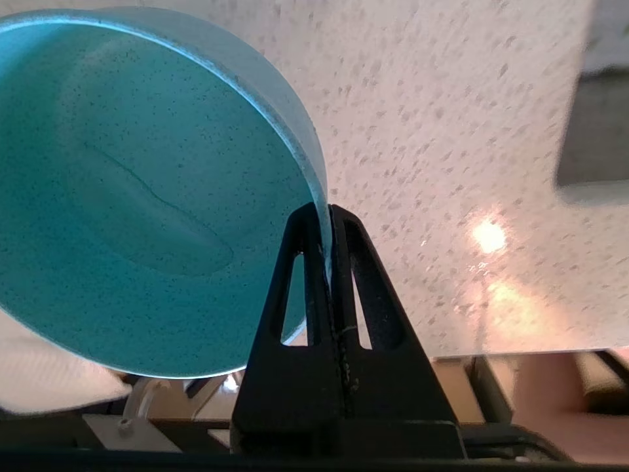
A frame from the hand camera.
<question>Identify the one closer to the camera: the empty blue bowl located at (111, 197) or the spot at pixel (436, 173).
A: the spot at pixel (436, 173)
B: the empty blue bowl located at (111, 197)</question>
<answer>B</answer>
<question>Need depth of the spot at pixel (582, 145) from the camera.
A: 909 mm
B: 442 mm
C: 215 mm</question>
<answer>C</answer>
<question>How far off is the spot at pixel (586, 313) from whoever took this picture?
A: 261 mm
B: 485 mm</question>
<answer>A</answer>
